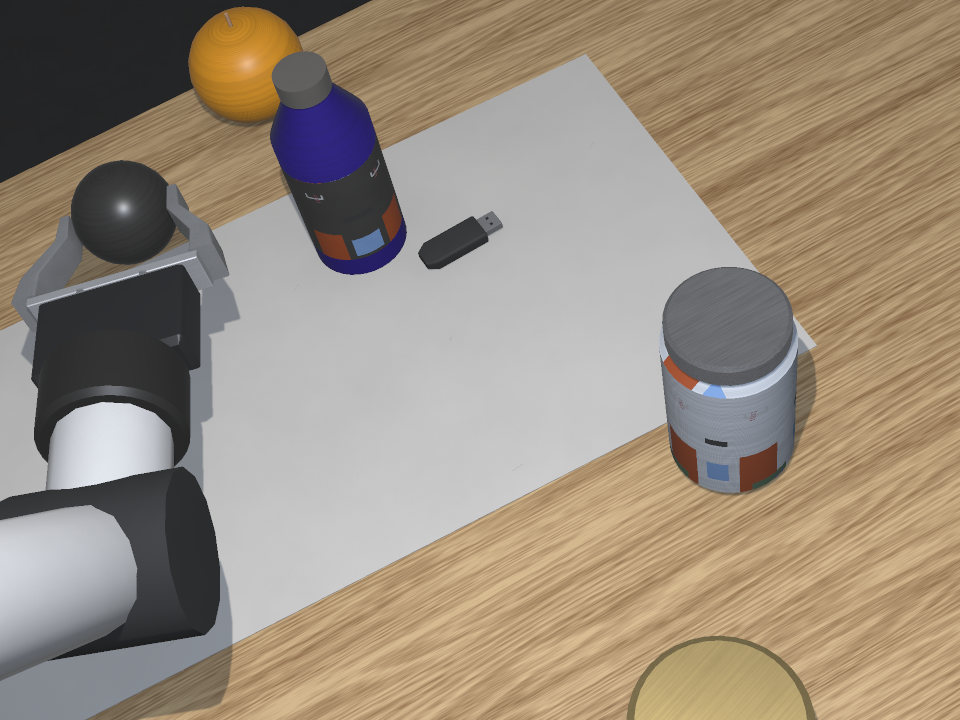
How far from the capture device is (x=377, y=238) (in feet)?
2.750

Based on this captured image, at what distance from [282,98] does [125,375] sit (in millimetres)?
195

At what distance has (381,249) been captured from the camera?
2.779ft

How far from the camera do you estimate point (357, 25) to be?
0.982m

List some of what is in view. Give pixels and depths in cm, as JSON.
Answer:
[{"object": "plug", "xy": [458, 240], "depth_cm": 84.9}, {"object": "jar", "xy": [729, 378], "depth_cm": 64.5}]

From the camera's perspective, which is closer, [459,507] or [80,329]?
[80,329]

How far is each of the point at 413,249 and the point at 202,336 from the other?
5.42 inches

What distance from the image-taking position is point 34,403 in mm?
845

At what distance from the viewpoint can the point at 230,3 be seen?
7.864 feet

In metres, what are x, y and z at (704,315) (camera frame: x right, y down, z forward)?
(0.104, -0.021, 0.658)

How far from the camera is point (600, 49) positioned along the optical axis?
93.0 centimetres

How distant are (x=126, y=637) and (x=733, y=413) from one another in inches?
11.47

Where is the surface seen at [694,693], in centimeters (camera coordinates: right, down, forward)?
(9.8, 15.2, 64.6)

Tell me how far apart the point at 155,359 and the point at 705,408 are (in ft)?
0.849

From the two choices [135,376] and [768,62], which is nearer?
[135,376]

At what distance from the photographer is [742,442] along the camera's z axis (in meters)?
0.688

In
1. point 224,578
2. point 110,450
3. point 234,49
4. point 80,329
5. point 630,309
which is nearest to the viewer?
point 110,450

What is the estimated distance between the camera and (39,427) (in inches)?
25.48
